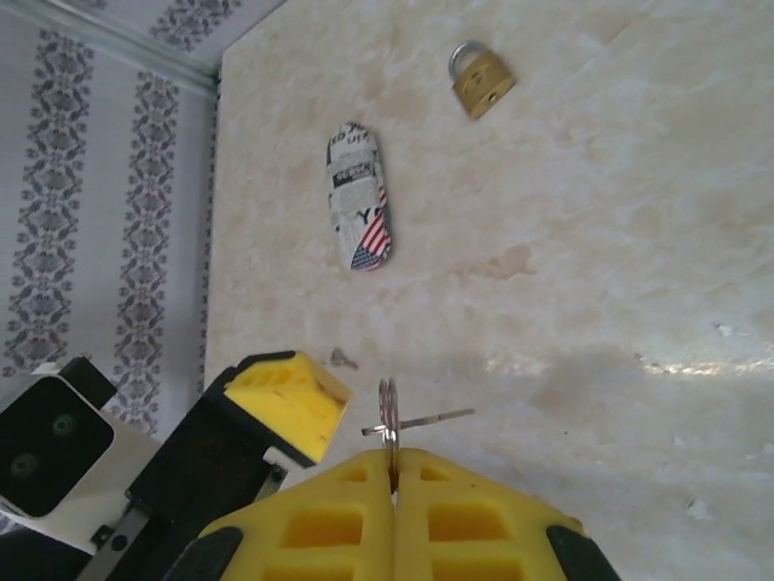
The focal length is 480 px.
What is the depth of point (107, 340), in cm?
70.5
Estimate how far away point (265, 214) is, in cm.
66.0
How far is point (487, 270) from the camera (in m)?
0.42
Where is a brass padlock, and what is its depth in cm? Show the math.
Location: (481, 84)
Endpoints: (455, 93), (497, 57)
Span in pixels = √((497 - 455)² + (93 - 57)²) = 55 px
True span ≈ 4.7 cm
Depth = focal length × true span / span in pixels = 480 × 4.7 / 55 = 41.0 cm
